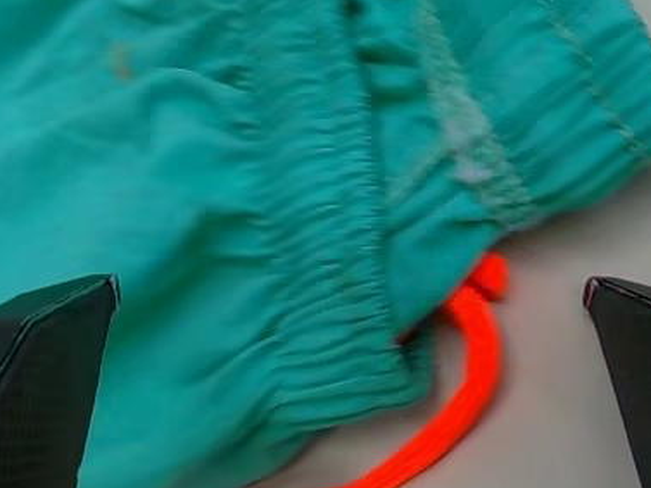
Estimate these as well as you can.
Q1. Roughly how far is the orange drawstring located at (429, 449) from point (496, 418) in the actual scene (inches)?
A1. My estimate is 0.5 inches.

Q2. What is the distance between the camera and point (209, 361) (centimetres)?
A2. 12.7 centimetres.

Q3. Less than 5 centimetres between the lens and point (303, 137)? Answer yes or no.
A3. no

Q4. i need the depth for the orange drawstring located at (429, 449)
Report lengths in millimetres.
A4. Depth: 115 millimetres.

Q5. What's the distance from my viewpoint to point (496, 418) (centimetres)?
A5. Somewhere near 10.9 centimetres.

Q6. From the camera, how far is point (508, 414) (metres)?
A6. Depth: 0.108 metres.

